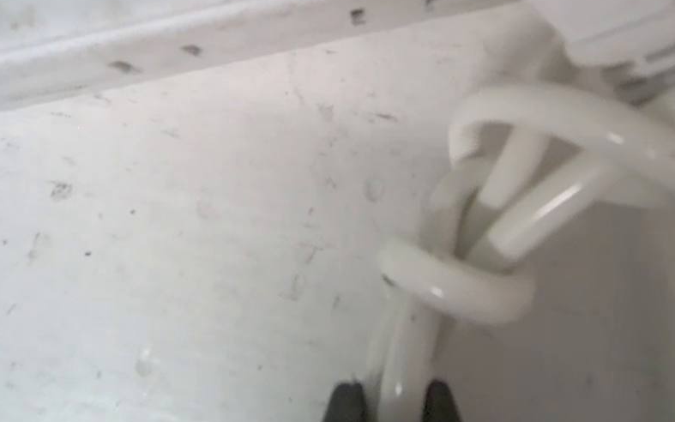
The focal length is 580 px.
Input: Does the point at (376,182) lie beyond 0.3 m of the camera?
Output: no
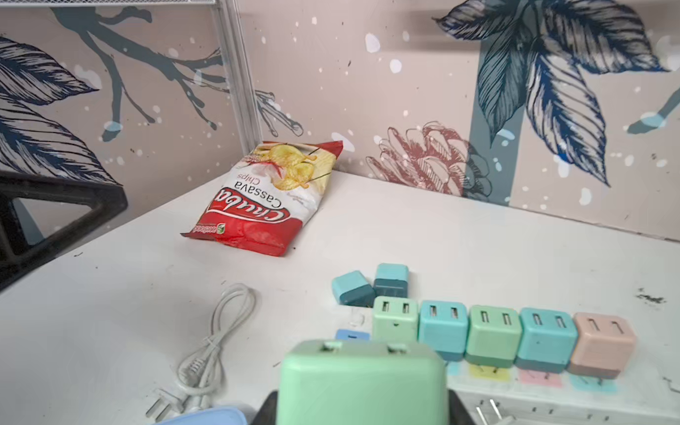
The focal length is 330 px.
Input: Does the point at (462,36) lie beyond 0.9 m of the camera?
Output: no
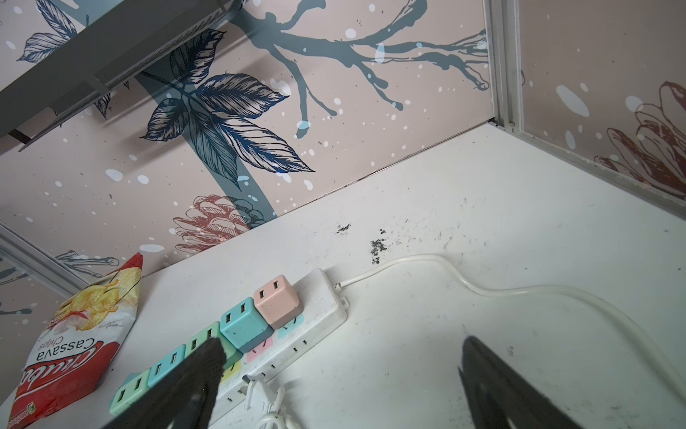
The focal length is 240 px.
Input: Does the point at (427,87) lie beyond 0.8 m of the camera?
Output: no
